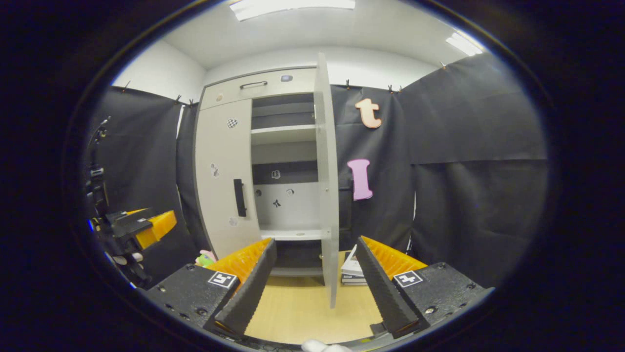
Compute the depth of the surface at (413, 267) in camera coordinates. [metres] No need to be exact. Approx. 0.08 metres.
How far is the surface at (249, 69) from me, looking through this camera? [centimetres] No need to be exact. Approx. 120 centimetres.
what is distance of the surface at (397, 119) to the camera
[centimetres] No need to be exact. Approx. 106 centimetres.
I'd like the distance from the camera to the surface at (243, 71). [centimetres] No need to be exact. Approx. 120 centimetres.
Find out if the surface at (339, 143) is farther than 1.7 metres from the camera No.
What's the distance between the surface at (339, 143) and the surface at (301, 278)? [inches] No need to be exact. Approx. 39 inches.
